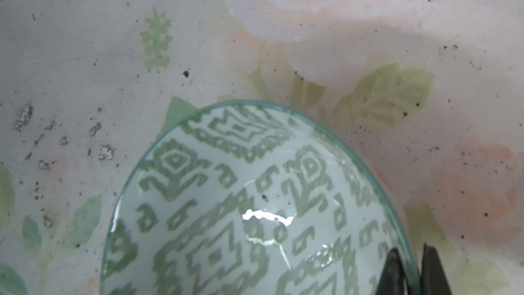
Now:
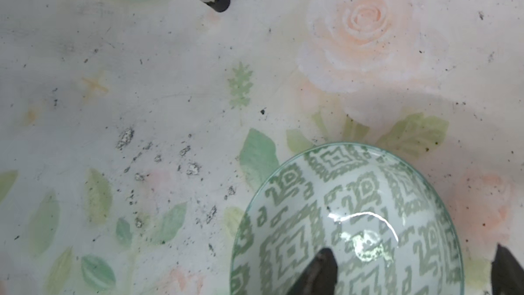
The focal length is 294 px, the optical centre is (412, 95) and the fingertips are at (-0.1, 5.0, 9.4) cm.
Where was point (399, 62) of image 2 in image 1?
out of view
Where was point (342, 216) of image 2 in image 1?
[286, 207]
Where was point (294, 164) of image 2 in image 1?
[173, 141]
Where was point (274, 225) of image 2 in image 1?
[176, 226]
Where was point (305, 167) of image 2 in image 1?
[195, 144]
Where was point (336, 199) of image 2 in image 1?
[273, 184]
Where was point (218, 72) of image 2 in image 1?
[128, 24]
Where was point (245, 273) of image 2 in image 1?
out of view
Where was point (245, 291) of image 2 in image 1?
out of view
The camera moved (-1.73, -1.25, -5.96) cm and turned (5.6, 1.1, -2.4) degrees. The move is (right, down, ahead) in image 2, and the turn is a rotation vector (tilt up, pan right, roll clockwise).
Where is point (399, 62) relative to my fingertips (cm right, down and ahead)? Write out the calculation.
Match in image 1: out of view, so can't triangulate
Depth by eye: about 21.8 cm
Right of the camera: about -1.0 cm
Down from the camera: about -2.3 cm
Offset = (right, down, depth) - fingertips = (-1.0, -2.3, 21.8) - (-0.1, 5.0, 9.4) = (-0.9, -7.3, 12.4) cm
Between the fingers? no
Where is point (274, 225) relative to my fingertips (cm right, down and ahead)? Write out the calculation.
Match in image 1: (176, 226)
Lens distortion: small
Corrected for the turn = (176, 226) rotated by (-5.6, -1.1, 2.4) degrees = (148, 254)
Shift in x = 148 - 274 = -126 px
Pixels from centre = 148 - 412 = -264 px
Depth = (focal length * move right - pixels from centre * move ahead) / shift = (294 * (-1.73) - (-264) * (-5.96)) / (-126) = (-508.62 - 1573.44) / (-126) = -2082.06 / (-126) = 16.5 cm
Right of the camera: about -7.7 cm
Down from the camera: about 6.7 cm
Offset = (right, down, depth) - fingertips = (-7.7, 6.7, 16.5) - (-0.1, 5.0, 9.4) = (-7.6, 1.7, 7.1) cm
Between the fingers? no
